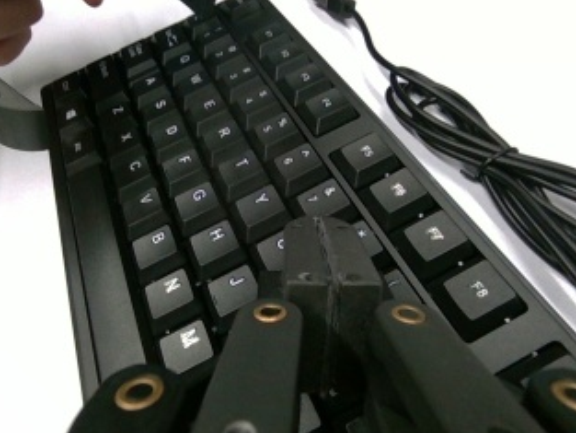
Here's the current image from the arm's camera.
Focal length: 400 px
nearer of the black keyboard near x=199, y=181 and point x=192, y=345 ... point x=192, y=345
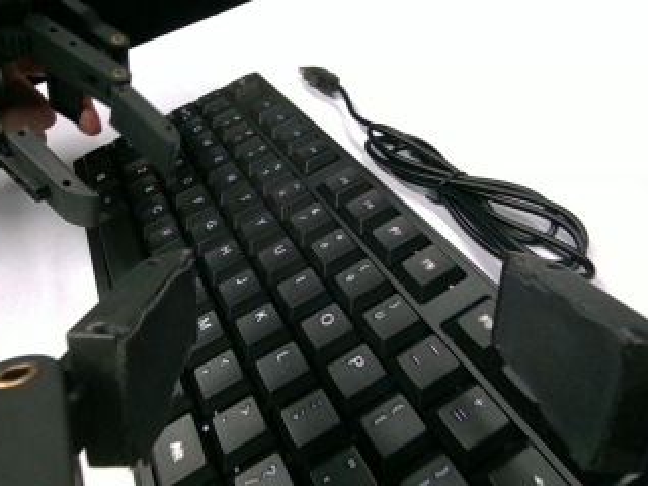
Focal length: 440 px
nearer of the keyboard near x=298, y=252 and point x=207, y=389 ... point x=207, y=389
